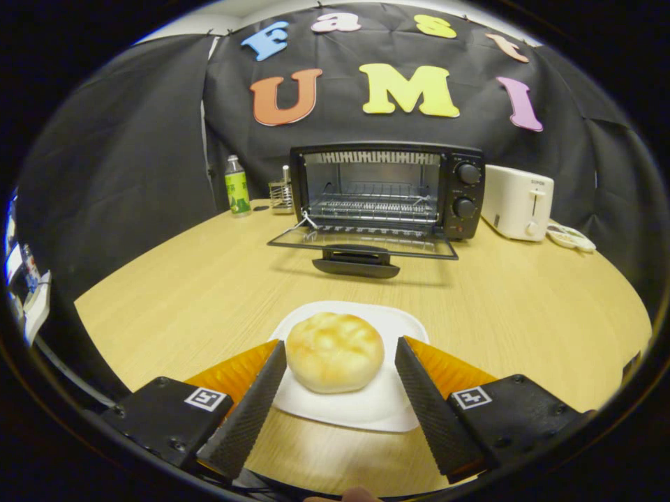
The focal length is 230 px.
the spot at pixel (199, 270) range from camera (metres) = 0.332
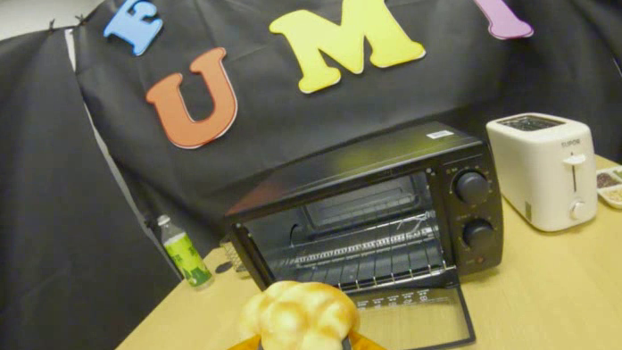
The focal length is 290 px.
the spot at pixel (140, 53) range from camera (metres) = 0.778
